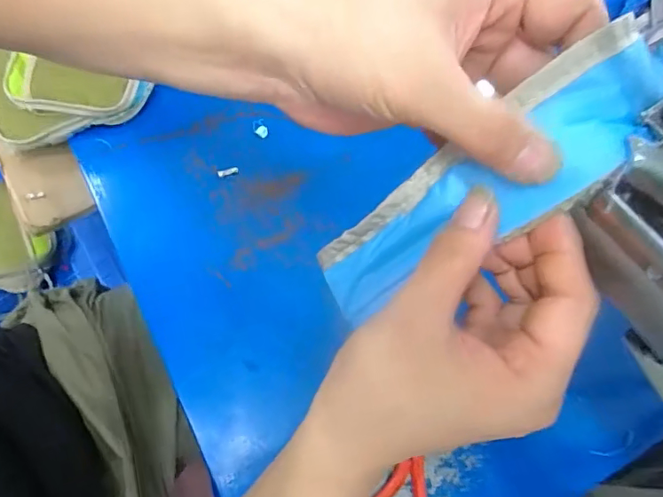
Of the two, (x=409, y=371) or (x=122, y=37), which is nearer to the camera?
(x=409, y=371)

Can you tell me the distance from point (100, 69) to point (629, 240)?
0.263 metres

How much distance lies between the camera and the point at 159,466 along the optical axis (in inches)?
17.70

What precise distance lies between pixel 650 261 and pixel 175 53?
0.217 m

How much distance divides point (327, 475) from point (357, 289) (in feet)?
0.312

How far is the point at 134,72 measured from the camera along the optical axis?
248mm

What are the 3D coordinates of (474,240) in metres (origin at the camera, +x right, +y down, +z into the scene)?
(0.061, -0.003, 0.213)

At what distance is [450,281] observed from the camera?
0.208 metres

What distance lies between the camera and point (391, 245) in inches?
9.92

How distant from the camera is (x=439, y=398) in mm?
197

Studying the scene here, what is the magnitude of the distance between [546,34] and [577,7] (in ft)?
0.044

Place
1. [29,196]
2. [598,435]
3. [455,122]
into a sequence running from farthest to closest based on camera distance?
[29,196] > [598,435] > [455,122]

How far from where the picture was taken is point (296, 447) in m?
0.225

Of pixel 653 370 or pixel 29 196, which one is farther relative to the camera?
pixel 29 196

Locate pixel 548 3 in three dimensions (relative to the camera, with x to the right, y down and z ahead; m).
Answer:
(0.085, -0.096, 0.201)

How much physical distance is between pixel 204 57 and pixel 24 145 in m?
0.408

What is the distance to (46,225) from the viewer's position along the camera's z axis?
0.514m

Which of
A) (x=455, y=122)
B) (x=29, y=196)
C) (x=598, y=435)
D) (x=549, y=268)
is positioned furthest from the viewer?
(x=29, y=196)

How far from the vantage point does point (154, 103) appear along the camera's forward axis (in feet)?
1.776

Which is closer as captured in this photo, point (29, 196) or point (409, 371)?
point (409, 371)

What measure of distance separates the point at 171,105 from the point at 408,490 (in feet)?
1.469

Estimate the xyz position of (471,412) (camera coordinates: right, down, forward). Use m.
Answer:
(0.056, 0.065, 0.198)

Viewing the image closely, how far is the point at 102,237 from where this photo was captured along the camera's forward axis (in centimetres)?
83.5
